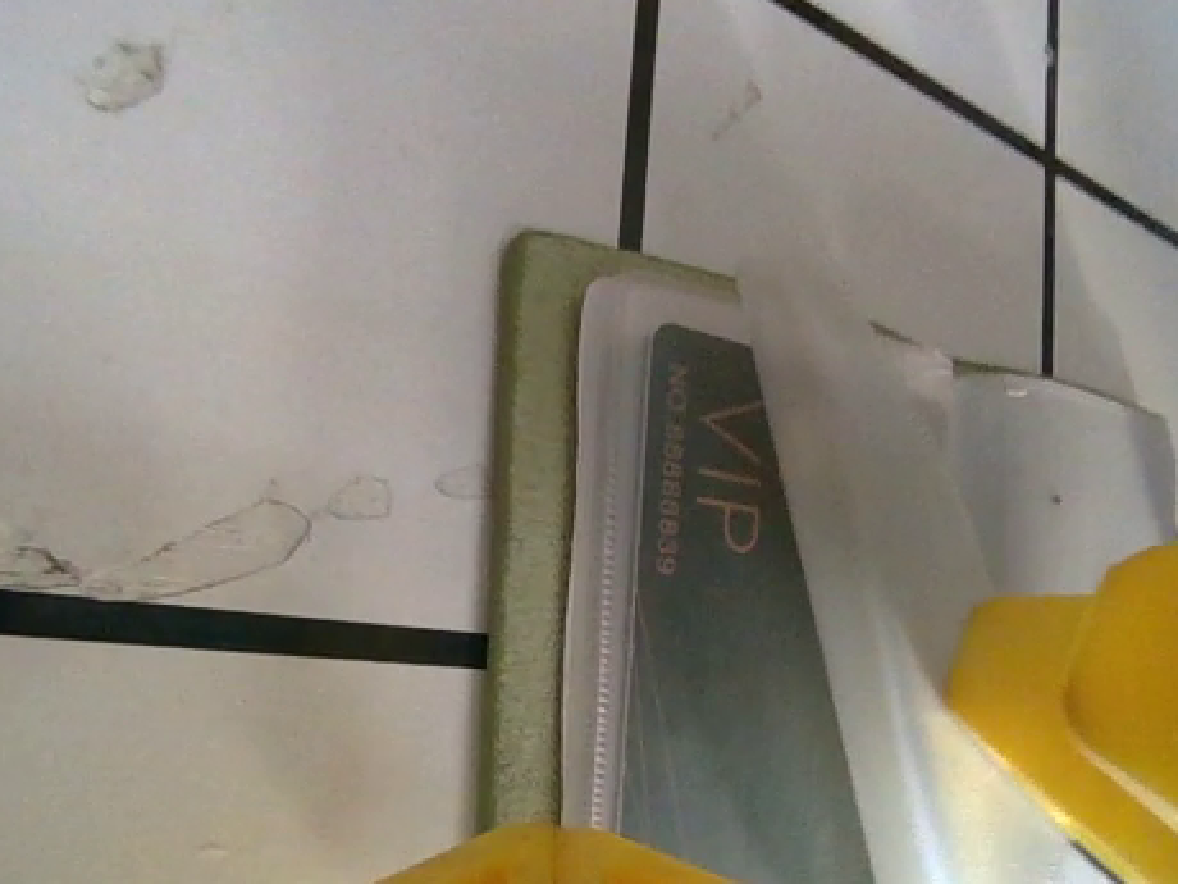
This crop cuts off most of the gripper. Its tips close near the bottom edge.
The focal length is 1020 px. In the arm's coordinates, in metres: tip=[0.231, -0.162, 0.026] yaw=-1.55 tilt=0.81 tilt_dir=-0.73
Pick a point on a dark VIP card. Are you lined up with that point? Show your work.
Dark VIP card: pixel (733, 759)
Where the gripper would land, going straight down: (435, 841)
Offset right in the picture ≈ 0.036 m
Offset up in the picture ≈ 0.006 m
Picture right, in the arm's axes = (cos(yaw), sin(yaw)) = (cos(-1.55), sin(-1.55)) = (0.021, -1.000)
Picture up, in the arm's axes = (-sin(yaw), cos(yaw)) = (1.000, 0.021)
Move = offset right × picture right + offset up × picture up = 0.036 × (0.021, -1.000) + 0.006 × (1.000, 0.021) = (0.007, -0.036) m
New position = tip + move = (0.231, -0.162) + (0.007, -0.036) = (0.238, -0.198) m
Distance to move = √(0.007² + (-0.036)²) = 0.037 m
Lined up (within 0.02 m)? 0.037 ≥ 0.02, so no
